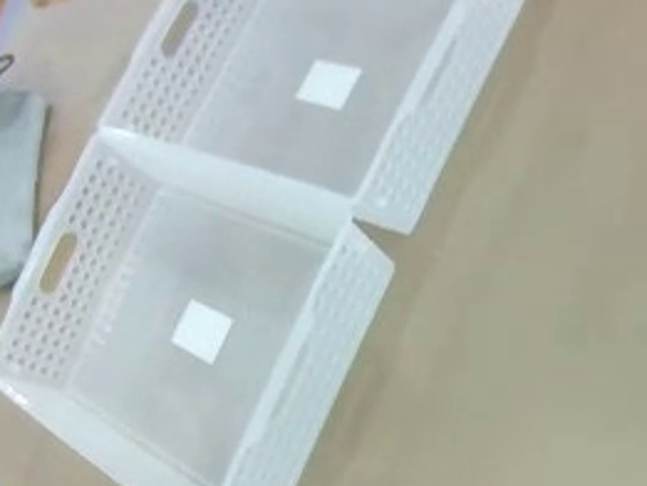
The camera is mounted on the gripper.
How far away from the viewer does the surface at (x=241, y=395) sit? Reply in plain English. The surface at (x=241, y=395) appears at a camera distance of 62.0 centimeters.
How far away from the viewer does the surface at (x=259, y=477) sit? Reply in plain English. The surface at (x=259, y=477) appears at a camera distance of 52.9 centimeters.
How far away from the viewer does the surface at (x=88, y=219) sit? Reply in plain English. The surface at (x=88, y=219) appears at a camera distance of 72.1 centimeters.
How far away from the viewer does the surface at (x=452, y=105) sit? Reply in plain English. The surface at (x=452, y=105) appears at a camera distance of 57.7 centimeters.
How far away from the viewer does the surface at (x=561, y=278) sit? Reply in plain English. The surface at (x=561, y=278) appears at a camera distance of 51.3 centimeters.
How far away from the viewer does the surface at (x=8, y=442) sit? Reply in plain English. The surface at (x=8, y=442) appears at a camera distance of 76.4 centimeters.
